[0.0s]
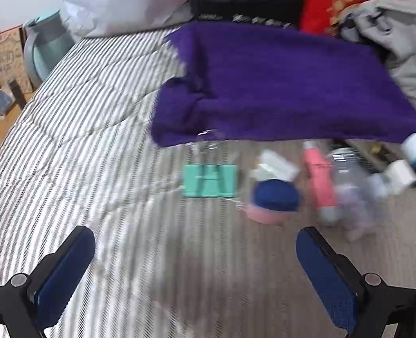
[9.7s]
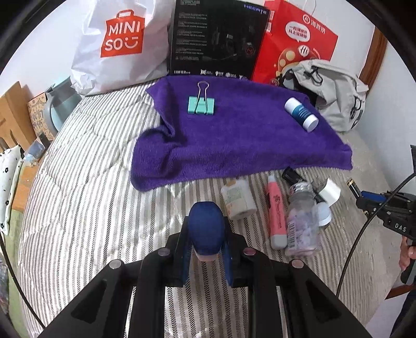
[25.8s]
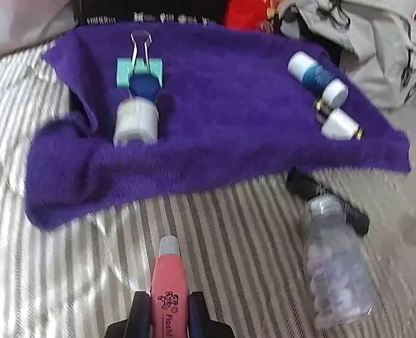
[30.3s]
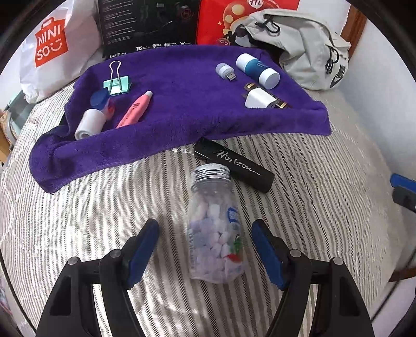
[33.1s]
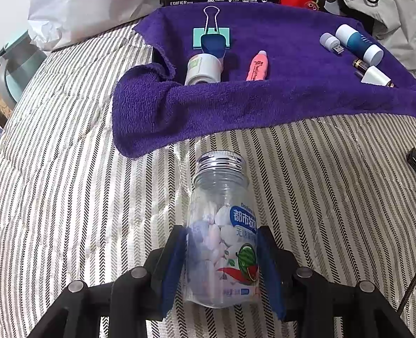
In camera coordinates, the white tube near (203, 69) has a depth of 0.15m.
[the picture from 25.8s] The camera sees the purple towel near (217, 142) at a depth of 0.17m.
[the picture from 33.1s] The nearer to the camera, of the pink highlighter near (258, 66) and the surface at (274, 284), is the surface at (274, 284).
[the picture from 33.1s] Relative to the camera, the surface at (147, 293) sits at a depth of 0.07m.
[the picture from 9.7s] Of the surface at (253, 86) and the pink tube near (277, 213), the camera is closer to the pink tube near (277, 213).
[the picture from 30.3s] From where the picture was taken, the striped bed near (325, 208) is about 0.14m away.
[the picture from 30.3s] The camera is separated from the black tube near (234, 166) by 0.14m.
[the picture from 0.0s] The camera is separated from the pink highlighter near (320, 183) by 0.20m.
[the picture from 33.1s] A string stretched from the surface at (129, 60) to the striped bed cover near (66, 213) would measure 0.19m.
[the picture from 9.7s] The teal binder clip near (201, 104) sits 0.24m from the camera.
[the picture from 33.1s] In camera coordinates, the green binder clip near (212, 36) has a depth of 0.17m.
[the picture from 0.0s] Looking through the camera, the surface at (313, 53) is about 0.35m away.
